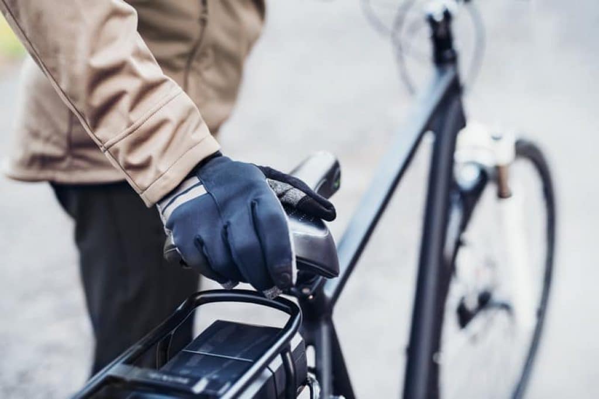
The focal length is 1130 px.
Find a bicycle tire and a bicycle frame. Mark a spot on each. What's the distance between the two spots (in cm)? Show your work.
Bicycle tire: at (548, 267), depth ≈ 212.9 cm
Bicycle frame: at (434, 233), depth ≈ 166.1 cm
Offset in the image plane ≈ 28.2 cm
Depth offset = 212.9 − 166.1 = 46.8 cm
Straight-line distance = √(offset in the image plane² + depth offset²) = √(28.2² + 46.8²) = 54.6 cm
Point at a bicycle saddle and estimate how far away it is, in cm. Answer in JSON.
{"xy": [306, 225], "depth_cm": 121.6}
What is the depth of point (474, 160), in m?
1.80
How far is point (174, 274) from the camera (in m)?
1.58
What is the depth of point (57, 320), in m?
2.51
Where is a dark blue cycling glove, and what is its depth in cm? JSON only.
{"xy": [238, 223], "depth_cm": 115.4}
